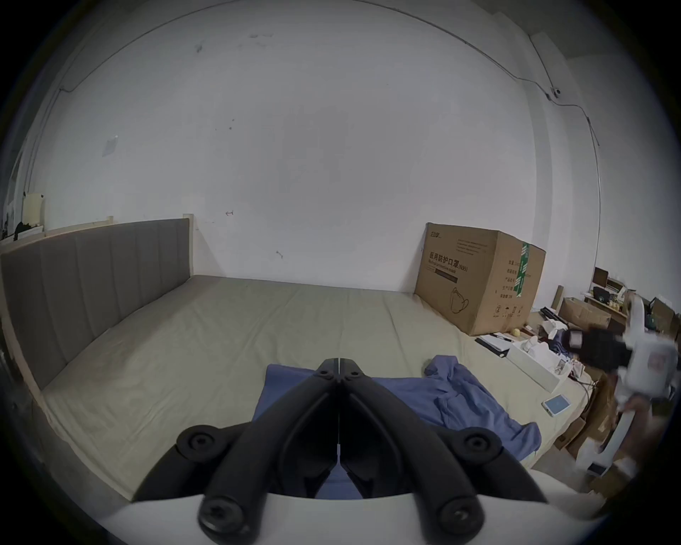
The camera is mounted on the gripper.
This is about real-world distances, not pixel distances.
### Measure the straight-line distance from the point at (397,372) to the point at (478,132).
183.2 centimetres.

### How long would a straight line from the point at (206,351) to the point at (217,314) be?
23.4 centimetres.

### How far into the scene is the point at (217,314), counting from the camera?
66.0 centimetres.

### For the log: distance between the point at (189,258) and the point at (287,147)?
89.4 centimetres.

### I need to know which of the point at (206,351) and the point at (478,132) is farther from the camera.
The point at (478,132).

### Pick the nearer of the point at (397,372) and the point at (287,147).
The point at (397,372).

